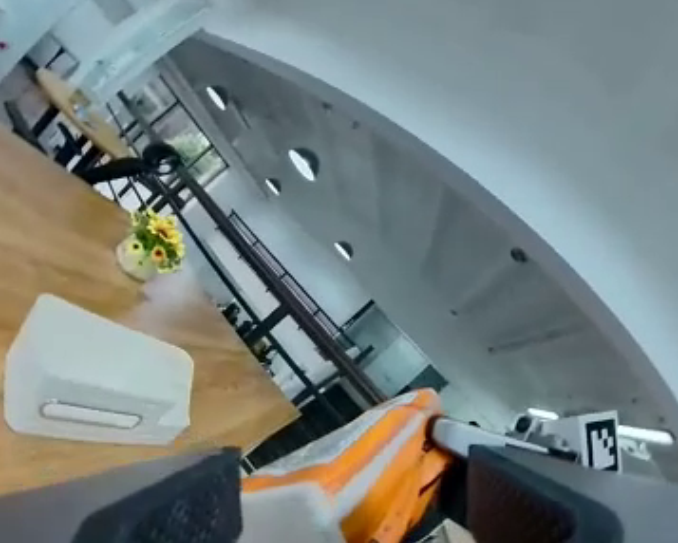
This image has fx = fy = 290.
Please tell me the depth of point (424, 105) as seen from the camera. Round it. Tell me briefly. 1.6 m from the camera.
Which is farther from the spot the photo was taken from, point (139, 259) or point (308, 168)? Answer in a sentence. Point (308, 168) sits farther back.
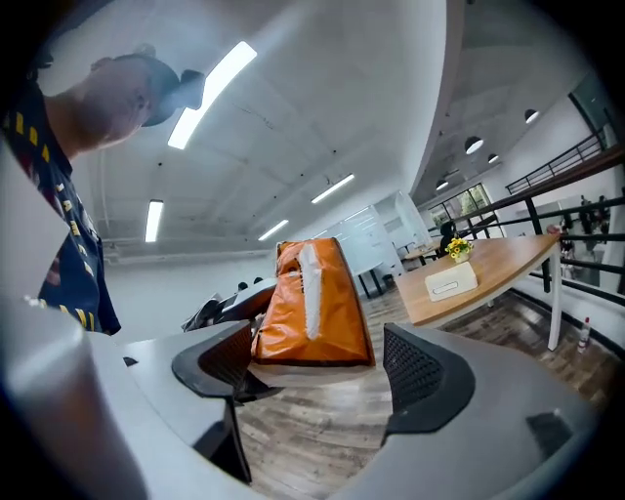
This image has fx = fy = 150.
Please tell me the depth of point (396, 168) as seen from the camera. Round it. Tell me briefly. 3.4 m from the camera.
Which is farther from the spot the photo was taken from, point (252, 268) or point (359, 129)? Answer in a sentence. Point (252, 268) sits farther back.
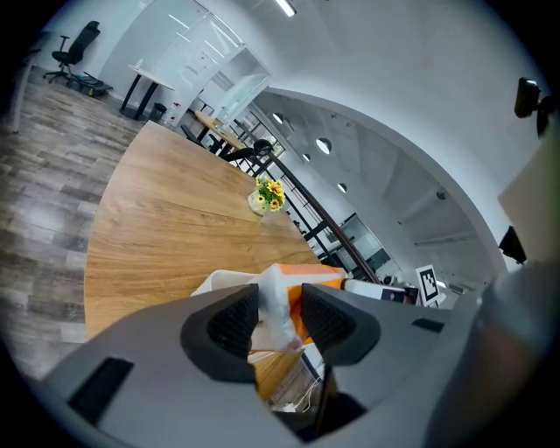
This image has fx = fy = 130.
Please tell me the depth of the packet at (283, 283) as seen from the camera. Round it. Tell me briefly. 0.1 m from the camera.
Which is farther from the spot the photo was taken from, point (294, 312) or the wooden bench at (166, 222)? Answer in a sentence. The wooden bench at (166, 222) sits farther back.
